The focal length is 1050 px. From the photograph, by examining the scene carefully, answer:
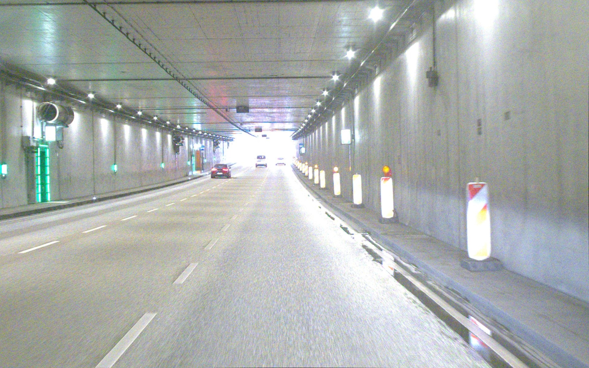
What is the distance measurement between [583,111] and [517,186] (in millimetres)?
3261

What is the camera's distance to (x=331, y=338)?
9657 millimetres

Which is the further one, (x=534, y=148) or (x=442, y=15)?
(x=442, y=15)

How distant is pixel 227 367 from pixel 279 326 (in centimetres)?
209

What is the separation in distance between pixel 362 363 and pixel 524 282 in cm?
518

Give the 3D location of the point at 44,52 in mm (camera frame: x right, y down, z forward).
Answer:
(-7739, -3953, 32853)

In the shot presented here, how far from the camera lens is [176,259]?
17992 millimetres

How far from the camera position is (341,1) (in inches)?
886

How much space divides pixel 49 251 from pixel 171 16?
26.4 ft

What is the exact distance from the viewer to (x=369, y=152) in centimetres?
3968

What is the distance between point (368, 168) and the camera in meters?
37.7

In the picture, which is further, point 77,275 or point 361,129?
point 361,129

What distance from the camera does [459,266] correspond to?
15766mm

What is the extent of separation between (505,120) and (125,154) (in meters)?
47.8

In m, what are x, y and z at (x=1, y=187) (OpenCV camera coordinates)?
(-9.59, 0.24, 34.67)

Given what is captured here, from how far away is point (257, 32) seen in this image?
2786 cm

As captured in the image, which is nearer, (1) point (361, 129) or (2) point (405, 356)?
(2) point (405, 356)

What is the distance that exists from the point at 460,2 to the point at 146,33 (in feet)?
38.0

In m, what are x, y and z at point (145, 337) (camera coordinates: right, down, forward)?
(-1.34, 1.42, 9.55)

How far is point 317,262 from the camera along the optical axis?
17977 mm

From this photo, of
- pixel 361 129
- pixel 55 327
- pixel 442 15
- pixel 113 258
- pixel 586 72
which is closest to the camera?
pixel 55 327

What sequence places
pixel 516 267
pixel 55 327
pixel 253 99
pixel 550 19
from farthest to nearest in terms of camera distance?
pixel 253 99 > pixel 516 267 > pixel 550 19 > pixel 55 327

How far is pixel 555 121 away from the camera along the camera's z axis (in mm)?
12036
